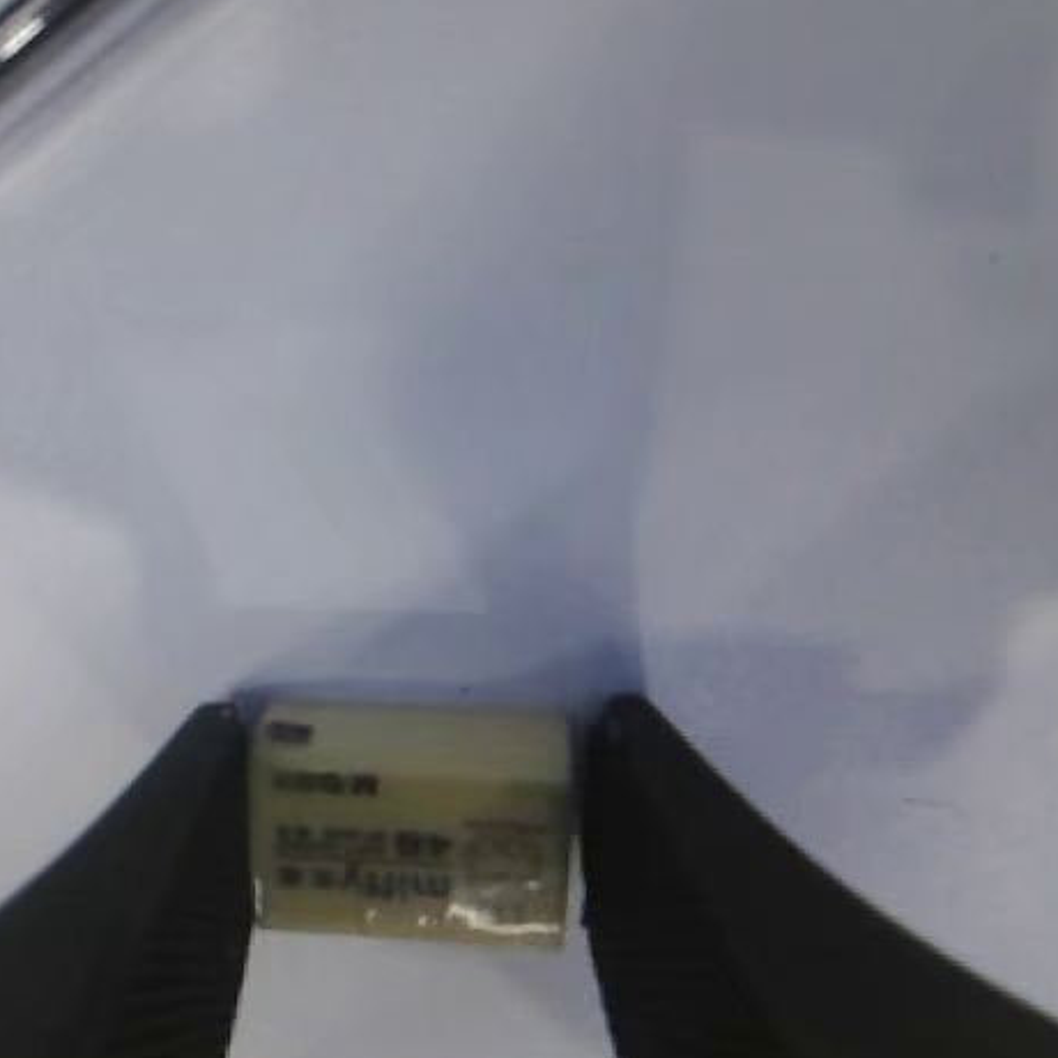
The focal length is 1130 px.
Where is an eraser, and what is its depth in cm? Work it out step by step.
Location: (412, 854)
Edge pixels: (251, 819), (571, 819)
Size in the image = 571 − 251 = 320 px
Actual size ≈ 3.1 cm
Distance = focal length × actual size ÷ size in the image = 1130 × 3.1 ÷ 320 = 10.9 cm
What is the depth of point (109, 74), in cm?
9.8
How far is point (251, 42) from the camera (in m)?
0.097
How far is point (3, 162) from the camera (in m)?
0.102
